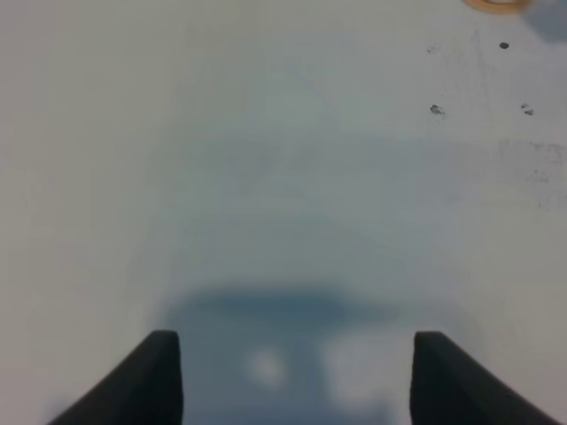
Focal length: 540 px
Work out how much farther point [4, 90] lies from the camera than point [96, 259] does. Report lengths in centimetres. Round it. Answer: roughly 6cm
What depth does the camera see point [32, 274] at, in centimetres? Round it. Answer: roughly 32cm
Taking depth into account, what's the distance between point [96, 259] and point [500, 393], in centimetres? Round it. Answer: roughly 28cm
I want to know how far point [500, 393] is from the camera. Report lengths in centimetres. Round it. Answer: roughly 9cm
